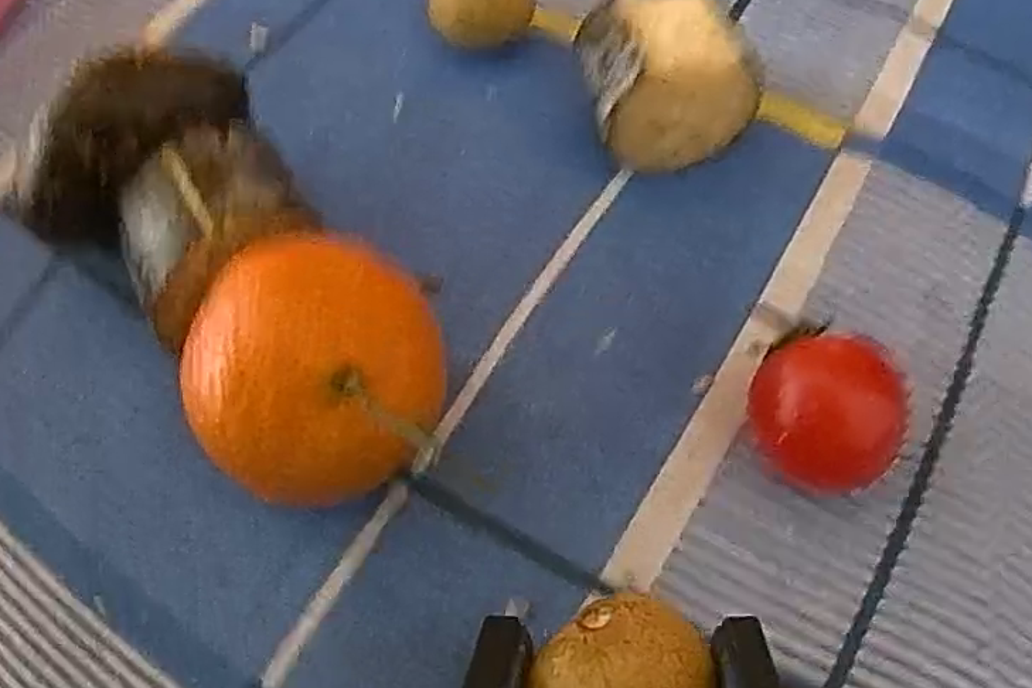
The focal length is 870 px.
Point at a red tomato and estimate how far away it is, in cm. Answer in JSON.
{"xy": [830, 395], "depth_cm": 13.2}
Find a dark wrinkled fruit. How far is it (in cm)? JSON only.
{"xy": [122, 101], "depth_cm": 12.8}
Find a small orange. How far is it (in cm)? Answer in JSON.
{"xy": [310, 357], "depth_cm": 11.5}
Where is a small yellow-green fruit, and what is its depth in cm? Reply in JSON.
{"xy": [625, 683], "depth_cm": 10.6}
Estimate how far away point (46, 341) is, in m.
0.150
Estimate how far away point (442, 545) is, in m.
0.139
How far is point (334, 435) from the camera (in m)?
0.118
